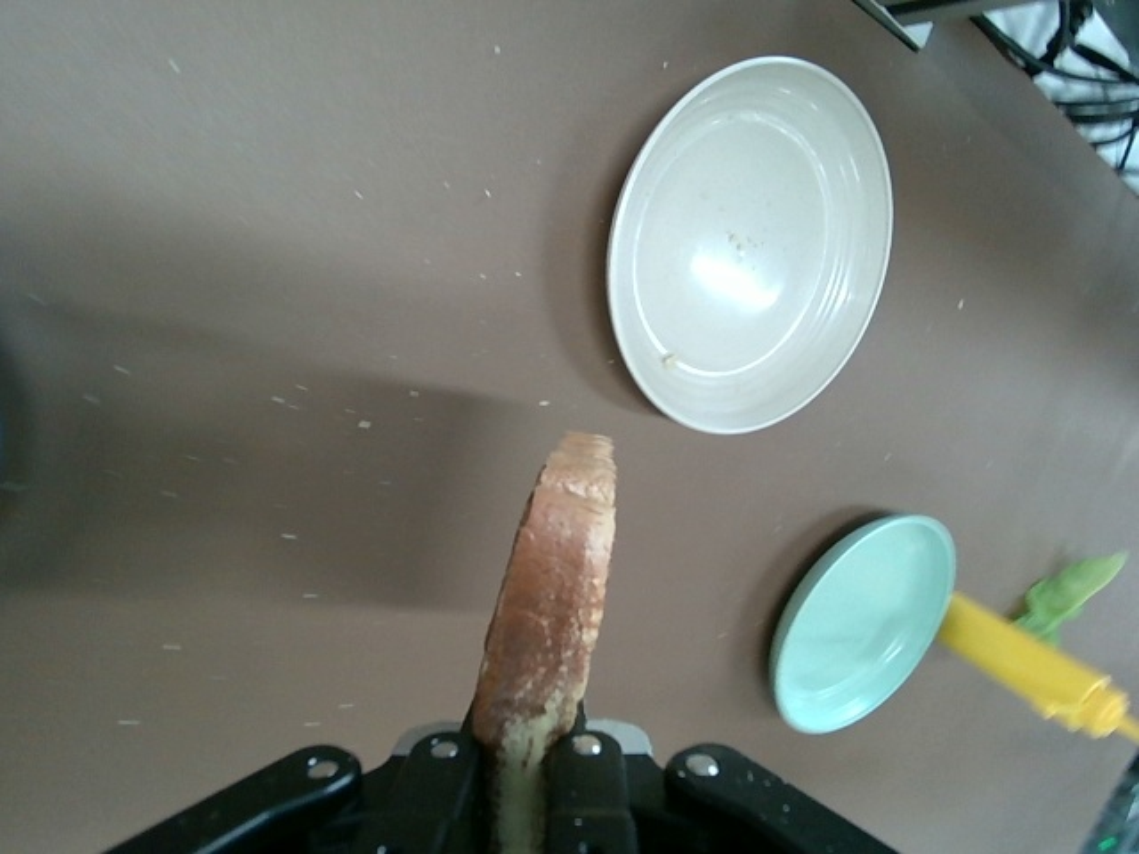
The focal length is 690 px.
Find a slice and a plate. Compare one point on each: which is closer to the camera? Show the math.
Slice: pixel (552, 596), depth ≈ 11.8 cm
Plate: pixel (753, 221), depth ≈ 39.4 cm
Compare the depths: 11.8 < 39.4
Closer: slice
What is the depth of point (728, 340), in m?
0.41
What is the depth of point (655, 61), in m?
0.34
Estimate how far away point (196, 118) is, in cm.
25.6
